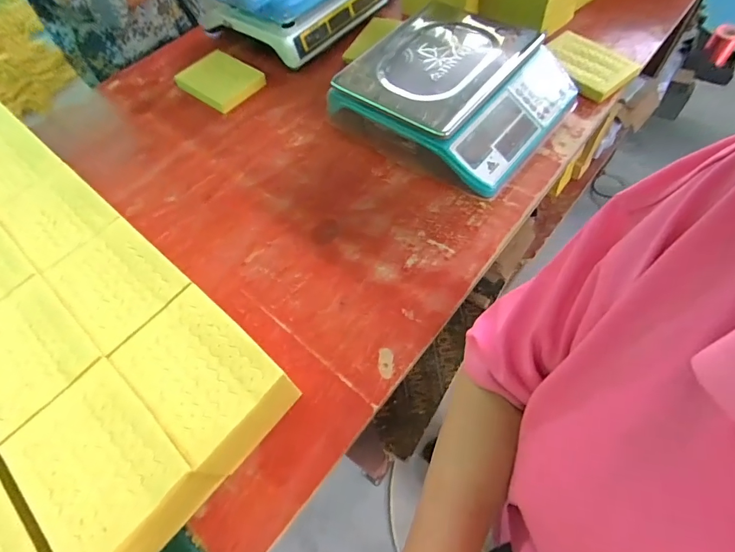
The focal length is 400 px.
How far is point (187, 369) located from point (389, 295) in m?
0.267

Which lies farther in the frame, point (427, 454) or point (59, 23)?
point (427, 454)

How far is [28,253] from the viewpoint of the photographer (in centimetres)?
49.7

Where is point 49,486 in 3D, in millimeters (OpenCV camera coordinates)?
(-289, 190, 368)

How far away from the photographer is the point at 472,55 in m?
0.649

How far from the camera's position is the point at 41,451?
0.383 meters

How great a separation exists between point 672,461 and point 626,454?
0.025 meters

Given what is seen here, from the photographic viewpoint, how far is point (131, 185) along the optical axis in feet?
2.252

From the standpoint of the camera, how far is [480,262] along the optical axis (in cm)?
57.8

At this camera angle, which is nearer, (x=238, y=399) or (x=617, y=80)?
(x=238, y=399)

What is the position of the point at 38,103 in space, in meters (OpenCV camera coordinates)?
(-1.703, -0.893, 1.988)

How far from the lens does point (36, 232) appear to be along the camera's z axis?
0.513 metres

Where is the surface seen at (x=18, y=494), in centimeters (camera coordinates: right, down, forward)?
(-31.8, 19.7, 36.9)

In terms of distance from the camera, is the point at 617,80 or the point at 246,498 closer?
the point at 246,498

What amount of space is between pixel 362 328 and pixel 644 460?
1.189ft

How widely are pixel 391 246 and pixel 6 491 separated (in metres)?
0.495

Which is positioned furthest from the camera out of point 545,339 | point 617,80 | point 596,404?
point 617,80

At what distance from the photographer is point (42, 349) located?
0.433m

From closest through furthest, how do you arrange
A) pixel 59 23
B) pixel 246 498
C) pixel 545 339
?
pixel 545 339 → pixel 246 498 → pixel 59 23

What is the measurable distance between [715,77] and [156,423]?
8.424ft

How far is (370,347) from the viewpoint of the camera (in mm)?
531

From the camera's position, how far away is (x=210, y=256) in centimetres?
60.8

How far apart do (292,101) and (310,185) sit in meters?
0.221
